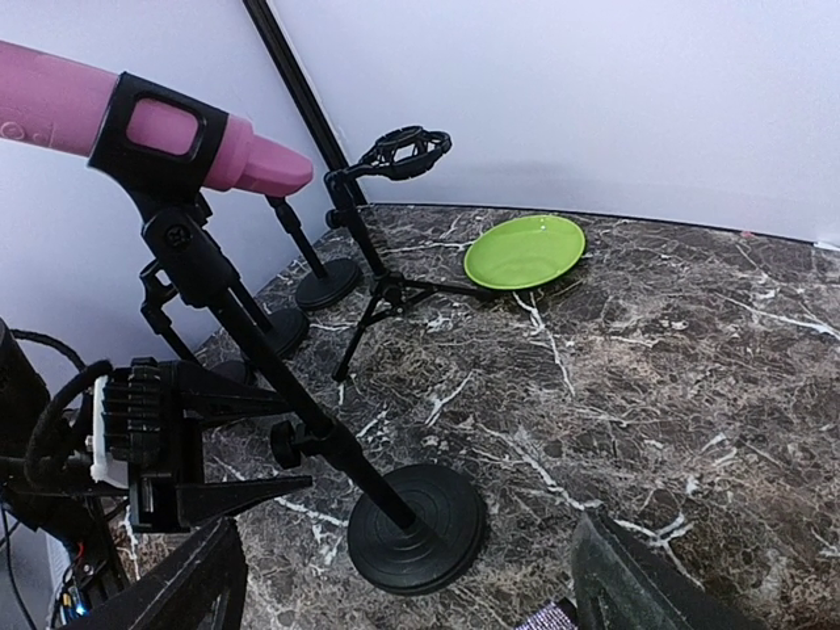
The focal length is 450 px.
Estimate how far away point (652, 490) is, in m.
0.274
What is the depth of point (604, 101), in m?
0.468
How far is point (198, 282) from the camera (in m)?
0.170
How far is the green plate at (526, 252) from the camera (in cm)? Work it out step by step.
True size: about 15.1 cm
Opposite edges: (464, 267), (584, 237)
Apparent size = sqrt((584 - 464)^2 + (267 - 237)^2) = 124 px
Distance from the camera = focal length * true size / apparent size = 450 * 15.1 / 124 = 54.8 cm
